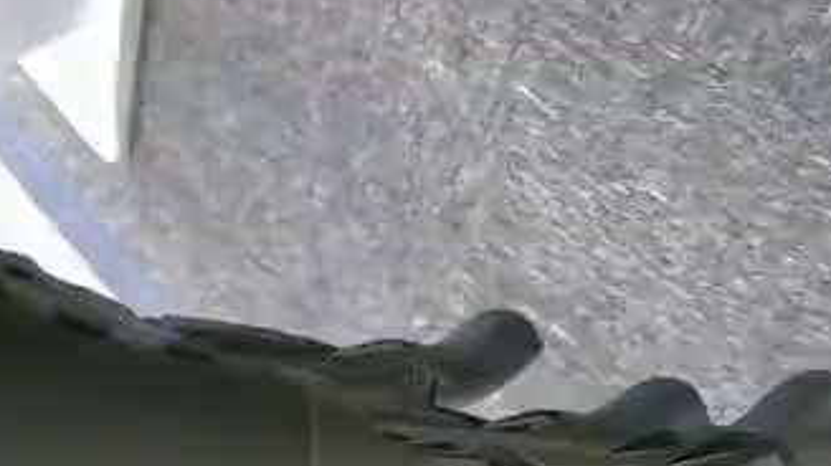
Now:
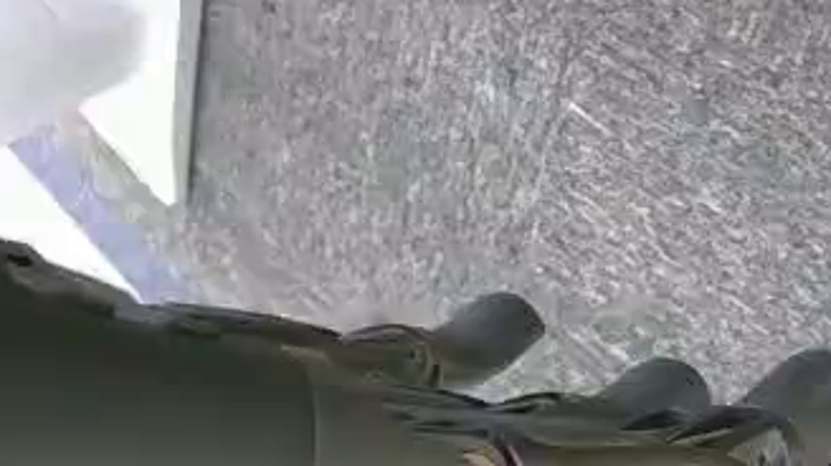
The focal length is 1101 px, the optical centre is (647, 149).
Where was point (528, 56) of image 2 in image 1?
[478, 36]
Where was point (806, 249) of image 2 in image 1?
[744, 240]
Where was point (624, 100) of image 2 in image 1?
[572, 84]
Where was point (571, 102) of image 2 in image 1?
[520, 84]
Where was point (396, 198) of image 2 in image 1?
[341, 167]
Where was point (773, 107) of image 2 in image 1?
[718, 101]
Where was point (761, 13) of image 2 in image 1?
[710, 9]
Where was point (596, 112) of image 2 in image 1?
[544, 95]
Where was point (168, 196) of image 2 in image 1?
[108, 151]
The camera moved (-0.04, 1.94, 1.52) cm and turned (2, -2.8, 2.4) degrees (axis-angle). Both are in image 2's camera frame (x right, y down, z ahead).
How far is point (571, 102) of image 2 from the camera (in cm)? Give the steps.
In image 1: (520, 84)
Lens distortion: small
Corrected for the turn = (520, 84) rotated by (-2, 2.8, -2.4) degrees = (573, 127)
Disparity in y = 127 − 102 = 25 px
Pixels from centre = 127 − 149 = -22 px
Depth = (focal length × move down − pixels from centre × move ahead) / disparity = (1101 × 1.94 − (-22) × 1.52) / 25 = (2135.94 − (-33.44)) / 25 = 2169.38 / 25 = 86.8 cm
